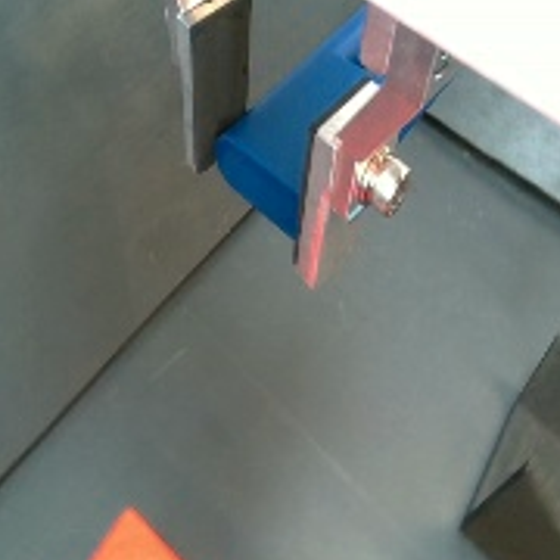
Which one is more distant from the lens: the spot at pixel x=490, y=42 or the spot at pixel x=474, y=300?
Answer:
spot at pixel x=474, y=300
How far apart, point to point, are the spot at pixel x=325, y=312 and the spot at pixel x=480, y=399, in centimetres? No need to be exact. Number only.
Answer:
11
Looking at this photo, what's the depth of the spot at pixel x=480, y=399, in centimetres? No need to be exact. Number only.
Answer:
33
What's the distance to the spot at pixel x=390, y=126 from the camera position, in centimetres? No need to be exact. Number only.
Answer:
12
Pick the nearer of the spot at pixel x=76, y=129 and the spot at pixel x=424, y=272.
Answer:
spot at pixel x=76, y=129
